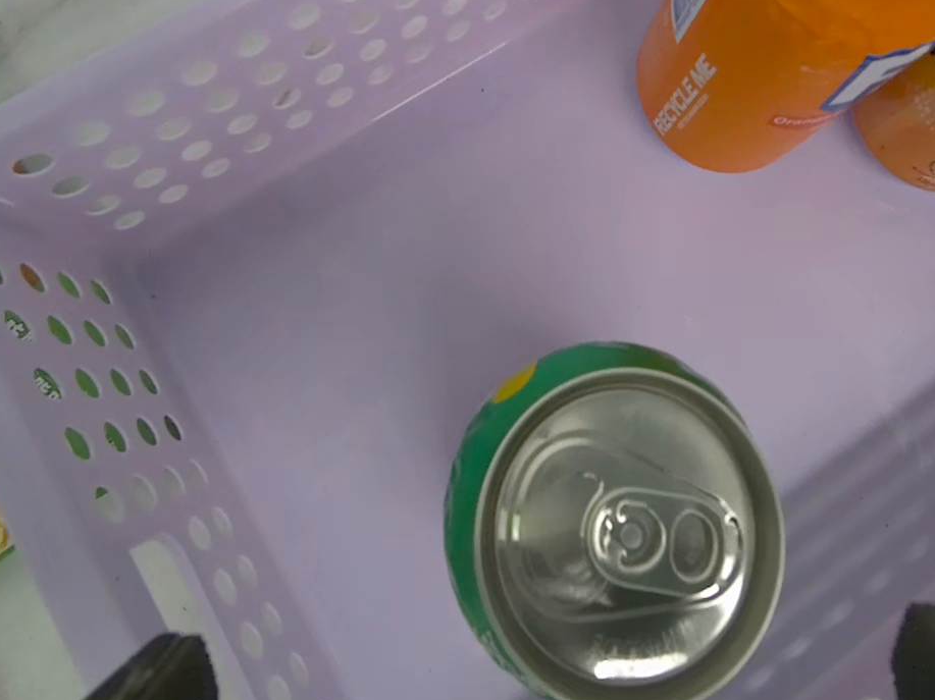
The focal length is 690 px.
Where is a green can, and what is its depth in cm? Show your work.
Pixel: (613, 504)
Endpoints: (461, 609), (762, 458)
Size in the image = √((762 - 461)² + (609 - 458)²) = 337 px
Real size ≈ 6.2 cm
Depth = focal length · real size / size in the image = 690 · 6.2 / 337 = 12.7 cm
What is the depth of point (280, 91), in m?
0.19
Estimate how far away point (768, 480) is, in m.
0.13
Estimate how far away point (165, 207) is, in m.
0.21
